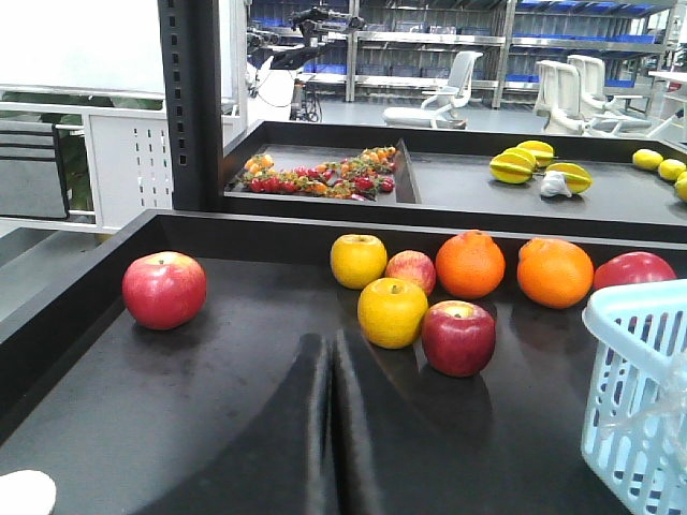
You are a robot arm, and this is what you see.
Operator: Looking at this image, is the dark red apple at pixel [633, 267] placed to the right or the left of the yellow fruit at pixel [359, 254]? Format: JSON
Robot: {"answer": "right"}
Operator: where is the basket at pixel [636, 431] relative to the yellow fruit at pixel [359, 254] in camera left/right, up/down, forward/back terms? I need it in millimeters. Count right and up and forward as positive. Format: JSON
Robot: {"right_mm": 178, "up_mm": -119, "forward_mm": -348}
Operator: does moving the dark red apple at pixel [633, 267] to the basket at pixel [636, 431] mean bringing it closer to the camera or farther from the camera? Format: JSON
Robot: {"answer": "closer"}
Operator: Is the yellow fruit at pixel [359, 254] less than 50 mm in width? Format: JSON
Robot: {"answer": false}
Operator: With respect to the dark red apple at pixel [633, 267], does the basket at pixel [636, 431] appear down or up in the frame? Format: JSON
Robot: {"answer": "down"}
